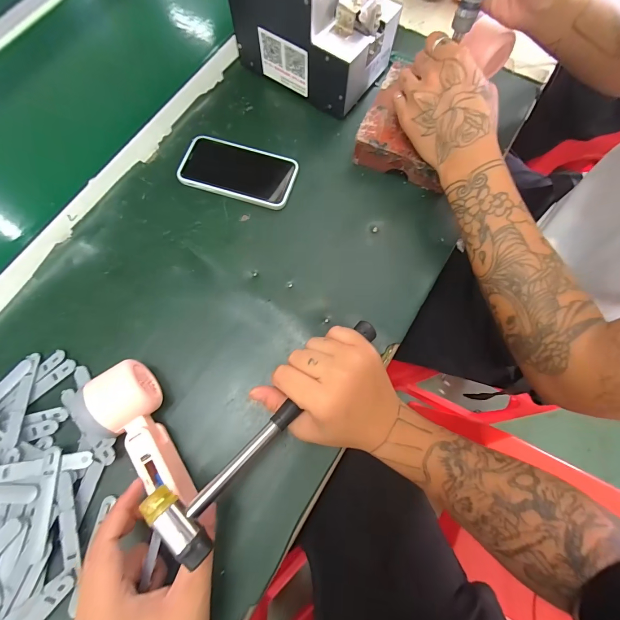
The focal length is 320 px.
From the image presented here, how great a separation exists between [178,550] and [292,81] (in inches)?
21.16

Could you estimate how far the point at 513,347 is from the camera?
323mm

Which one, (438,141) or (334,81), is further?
(334,81)

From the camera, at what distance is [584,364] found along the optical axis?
0.269 meters

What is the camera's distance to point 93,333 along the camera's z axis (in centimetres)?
36.7

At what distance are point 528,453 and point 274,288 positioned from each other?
1.829 feet

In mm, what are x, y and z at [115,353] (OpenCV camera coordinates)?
(-218, 49, 361)

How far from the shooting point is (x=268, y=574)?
0.299 meters

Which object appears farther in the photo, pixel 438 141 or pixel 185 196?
pixel 185 196

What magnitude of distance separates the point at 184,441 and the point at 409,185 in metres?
0.403

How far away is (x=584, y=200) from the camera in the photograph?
40.4cm

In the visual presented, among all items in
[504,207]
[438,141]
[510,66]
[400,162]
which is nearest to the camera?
[504,207]

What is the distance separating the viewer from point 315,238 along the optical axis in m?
0.399

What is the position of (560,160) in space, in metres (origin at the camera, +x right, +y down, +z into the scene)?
(0.680, -0.407, 0.879)

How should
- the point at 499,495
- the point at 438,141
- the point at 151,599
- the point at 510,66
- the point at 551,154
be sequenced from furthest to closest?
1. the point at 551,154
2. the point at 510,66
3. the point at 438,141
4. the point at 499,495
5. the point at 151,599

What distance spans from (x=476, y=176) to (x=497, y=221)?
0.167 ft

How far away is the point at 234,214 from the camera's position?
0.410 meters

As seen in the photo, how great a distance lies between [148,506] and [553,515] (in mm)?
322

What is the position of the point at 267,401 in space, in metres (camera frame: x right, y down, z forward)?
(-0.040, 0.086, 0.301)

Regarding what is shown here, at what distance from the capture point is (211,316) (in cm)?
37.3

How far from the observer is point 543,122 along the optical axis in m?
0.725

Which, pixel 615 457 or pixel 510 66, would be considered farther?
pixel 615 457

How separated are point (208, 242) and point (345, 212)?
175 mm
